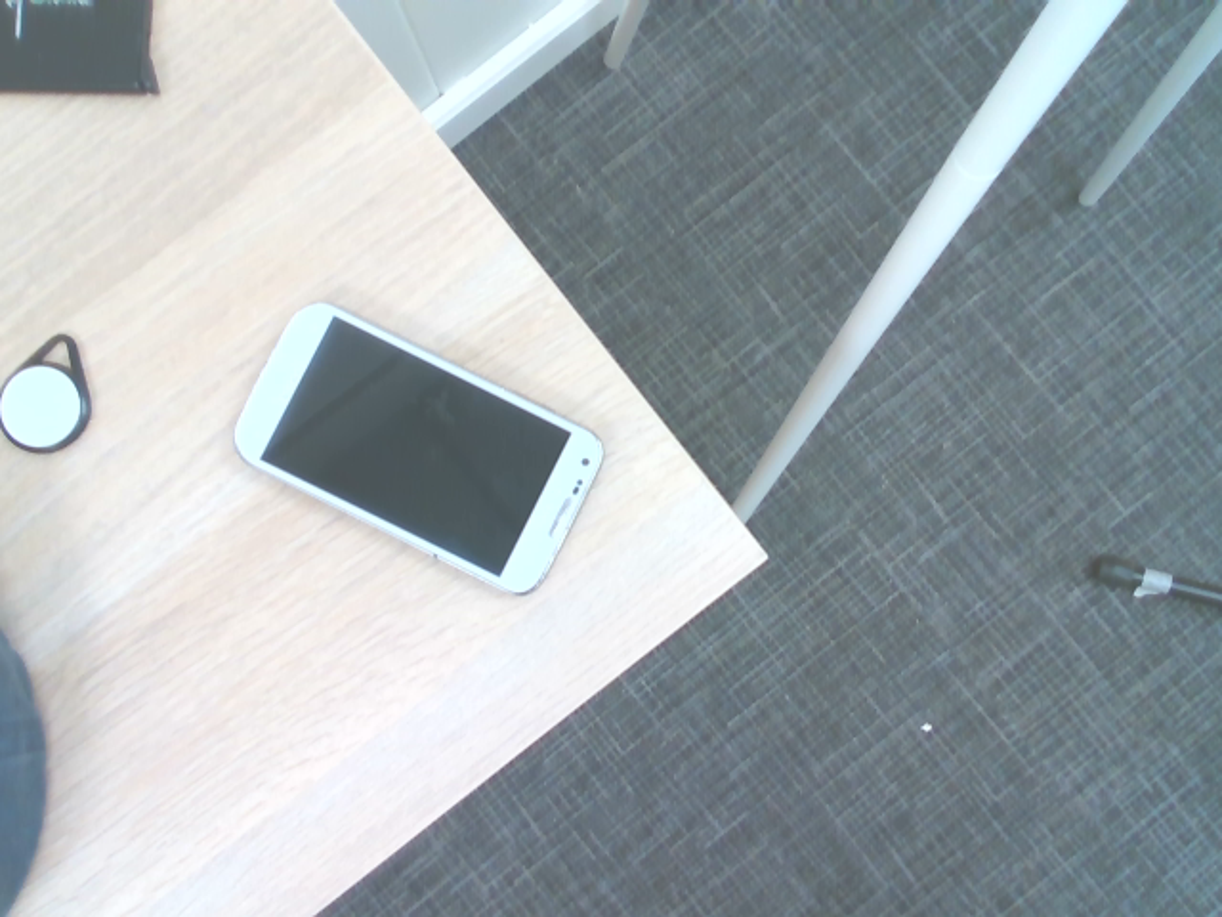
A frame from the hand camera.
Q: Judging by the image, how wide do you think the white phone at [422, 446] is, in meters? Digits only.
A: 0.063
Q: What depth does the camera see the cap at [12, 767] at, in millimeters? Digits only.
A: 391
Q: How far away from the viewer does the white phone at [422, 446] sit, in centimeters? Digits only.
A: 40.6
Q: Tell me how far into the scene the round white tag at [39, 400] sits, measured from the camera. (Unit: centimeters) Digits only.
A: 41.4
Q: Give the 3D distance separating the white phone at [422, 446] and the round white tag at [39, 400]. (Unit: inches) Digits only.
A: 5.4
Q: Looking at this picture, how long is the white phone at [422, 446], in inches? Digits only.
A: 4.7
